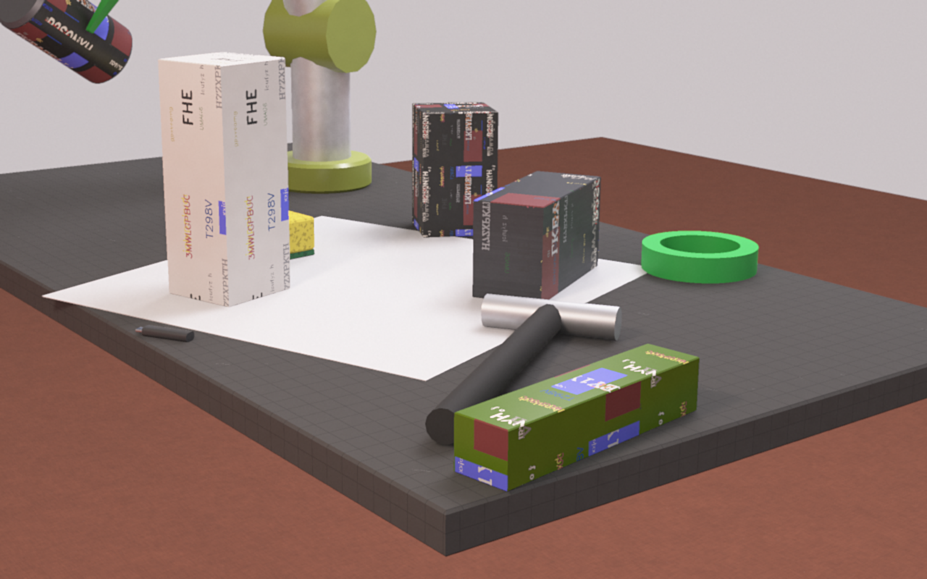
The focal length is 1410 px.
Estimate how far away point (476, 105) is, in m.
1.483
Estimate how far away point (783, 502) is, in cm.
296.6
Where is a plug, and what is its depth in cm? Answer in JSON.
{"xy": [166, 333], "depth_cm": 111.2}
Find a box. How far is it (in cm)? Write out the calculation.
Pixel: (225, 176)
Edge pixels: (221, 52), (227, 306)
Size in the image = √((227 − 221)² + (306 − 52)²) = 254 px
Physical size ≈ 21.6 cm
Distance from the camera = focal length × physical size ÷ size in the image = 1410 × 21.6 ÷ 254 = 119.9 cm
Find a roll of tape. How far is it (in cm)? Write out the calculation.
Pixel: (699, 265)
Edge pixels: (641, 254), (757, 260)
Size in the image = √((757 − 641)² + (260 − 254)²) = 116 px
Physical size ≈ 10.7 cm
Distance from the camera = focal length × physical size ÷ size in the image = 1410 × 10.7 ÷ 116 = 130.1 cm
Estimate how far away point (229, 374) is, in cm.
103.5
